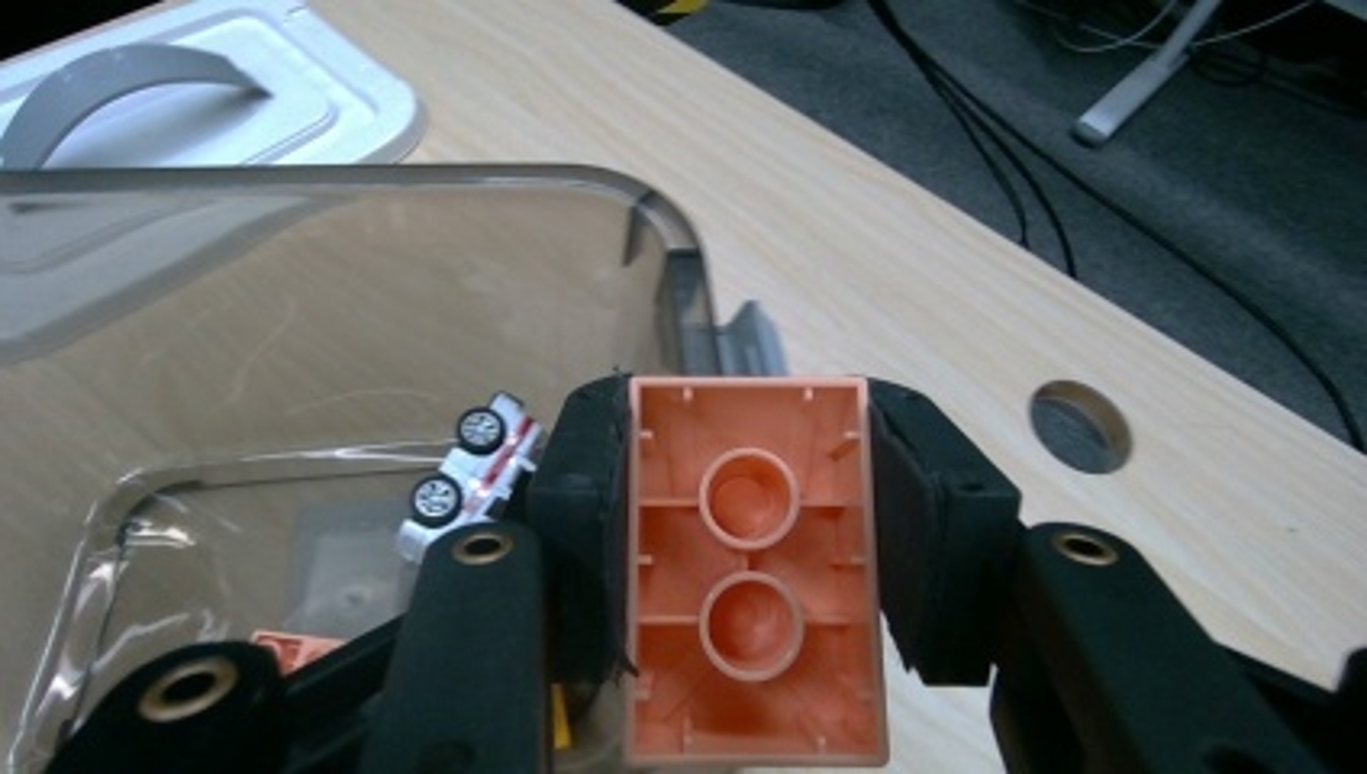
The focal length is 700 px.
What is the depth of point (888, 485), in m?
0.082
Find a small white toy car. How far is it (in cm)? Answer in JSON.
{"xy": [459, 495], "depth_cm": 22.9}
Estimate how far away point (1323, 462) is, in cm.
33.0
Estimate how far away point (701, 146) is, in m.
0.398
